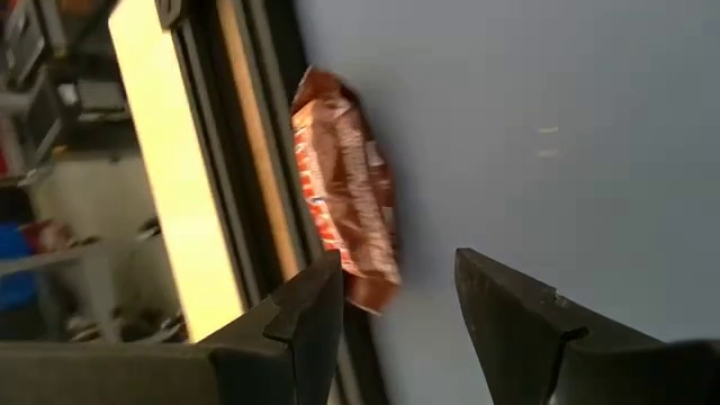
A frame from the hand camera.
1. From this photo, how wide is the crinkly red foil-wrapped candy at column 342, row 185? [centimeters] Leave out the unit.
3.5
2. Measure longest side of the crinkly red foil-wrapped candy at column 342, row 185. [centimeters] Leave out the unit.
8.9
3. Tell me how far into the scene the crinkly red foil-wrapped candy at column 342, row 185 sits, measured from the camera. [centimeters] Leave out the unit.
13.5
